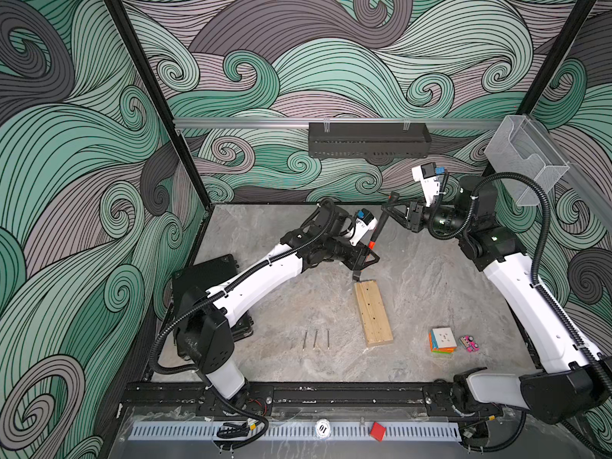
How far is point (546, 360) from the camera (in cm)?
42.7
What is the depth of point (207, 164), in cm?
112.5
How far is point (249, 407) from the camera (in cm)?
73.7
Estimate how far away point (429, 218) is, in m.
0.586
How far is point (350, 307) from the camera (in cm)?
92.6
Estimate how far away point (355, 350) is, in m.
0.839
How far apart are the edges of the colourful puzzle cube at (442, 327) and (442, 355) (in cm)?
7.9
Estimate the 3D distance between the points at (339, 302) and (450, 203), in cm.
71.3
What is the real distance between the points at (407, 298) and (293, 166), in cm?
66.7
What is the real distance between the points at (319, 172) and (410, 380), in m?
0.805
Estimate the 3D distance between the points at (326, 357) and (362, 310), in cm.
17.5
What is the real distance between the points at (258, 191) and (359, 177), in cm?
45.0
